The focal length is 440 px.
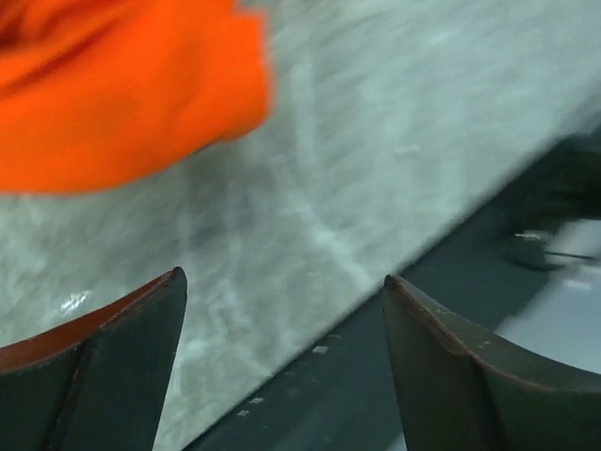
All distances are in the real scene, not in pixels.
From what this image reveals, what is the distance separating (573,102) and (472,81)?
142 millimetres

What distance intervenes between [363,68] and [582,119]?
0.266m

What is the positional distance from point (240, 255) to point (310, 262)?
0.160 feet

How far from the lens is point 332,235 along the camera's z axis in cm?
28.6

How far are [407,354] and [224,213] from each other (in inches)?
6.11

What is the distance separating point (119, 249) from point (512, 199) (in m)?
0.311

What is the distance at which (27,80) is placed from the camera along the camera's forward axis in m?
0.167

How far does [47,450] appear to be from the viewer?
7.0 cm

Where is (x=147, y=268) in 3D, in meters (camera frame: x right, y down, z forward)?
(-0.080, 0.022, 0.229)

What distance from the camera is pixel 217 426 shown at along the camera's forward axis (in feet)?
0.857

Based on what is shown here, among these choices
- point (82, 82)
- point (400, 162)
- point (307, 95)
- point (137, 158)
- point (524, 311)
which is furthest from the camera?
point (524, 311)

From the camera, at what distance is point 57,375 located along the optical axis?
0.238ft

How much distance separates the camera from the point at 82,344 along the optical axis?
0.084m

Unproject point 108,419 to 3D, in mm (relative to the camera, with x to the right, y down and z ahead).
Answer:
(-41, 41, 91)

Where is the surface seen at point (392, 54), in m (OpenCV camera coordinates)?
(0.061, -0.114, 0.291)

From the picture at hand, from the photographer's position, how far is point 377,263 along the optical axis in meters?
0.309

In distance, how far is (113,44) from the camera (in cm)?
17.1

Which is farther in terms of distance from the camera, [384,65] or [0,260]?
[384,65]

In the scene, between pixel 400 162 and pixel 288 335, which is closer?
pixel 288 335

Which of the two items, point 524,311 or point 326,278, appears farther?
point 524,311

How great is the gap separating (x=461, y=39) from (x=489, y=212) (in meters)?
0.137

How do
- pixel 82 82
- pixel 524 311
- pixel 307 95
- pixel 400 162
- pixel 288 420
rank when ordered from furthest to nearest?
pixel 524 311 → pixel 400 162 → pixel 288 420 → pixel 307 95 → pixel 82 82

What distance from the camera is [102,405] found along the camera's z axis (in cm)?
8.9
